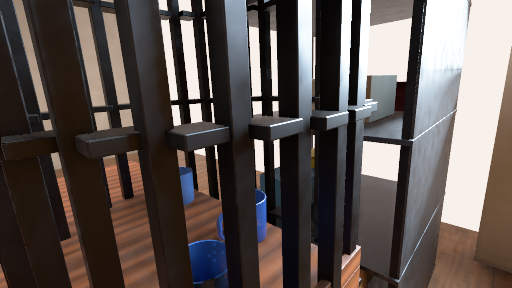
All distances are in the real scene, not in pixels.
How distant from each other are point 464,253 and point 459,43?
1.42m

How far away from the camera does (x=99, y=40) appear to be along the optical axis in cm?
68.6

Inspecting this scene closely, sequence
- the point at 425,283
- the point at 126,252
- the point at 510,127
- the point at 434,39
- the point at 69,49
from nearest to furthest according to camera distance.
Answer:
the point at 69,49, the point at 126,252, the point at 434,39, the point at 425,283, the point at 510,127

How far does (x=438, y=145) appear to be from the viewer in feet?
3.33

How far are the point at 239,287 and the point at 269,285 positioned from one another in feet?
0.56

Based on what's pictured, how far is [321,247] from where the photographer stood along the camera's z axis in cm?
37.4

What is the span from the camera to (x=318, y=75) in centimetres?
65.6

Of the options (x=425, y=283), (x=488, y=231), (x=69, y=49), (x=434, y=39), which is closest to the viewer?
(x=69, y=49)

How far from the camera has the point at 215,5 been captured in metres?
0.22

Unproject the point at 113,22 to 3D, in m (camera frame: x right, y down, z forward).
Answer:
(-2.464, -2.101, 4.295)

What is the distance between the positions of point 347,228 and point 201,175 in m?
3.13

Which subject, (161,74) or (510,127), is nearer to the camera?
(161,74)

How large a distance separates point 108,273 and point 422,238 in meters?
1.15

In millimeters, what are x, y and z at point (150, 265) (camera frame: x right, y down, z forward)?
(-207, 239, 488)

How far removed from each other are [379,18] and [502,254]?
1582mm

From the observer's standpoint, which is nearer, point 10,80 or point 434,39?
point 10,80

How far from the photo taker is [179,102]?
854 millimetres

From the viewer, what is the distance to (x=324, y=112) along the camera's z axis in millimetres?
308

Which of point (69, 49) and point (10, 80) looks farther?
point (10, 80)

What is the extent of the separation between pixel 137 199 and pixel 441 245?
202.7cm

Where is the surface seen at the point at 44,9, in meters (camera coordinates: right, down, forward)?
(-0.171, -0.109, 0.200)

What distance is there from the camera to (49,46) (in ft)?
0.67

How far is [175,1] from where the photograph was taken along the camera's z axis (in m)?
0.80
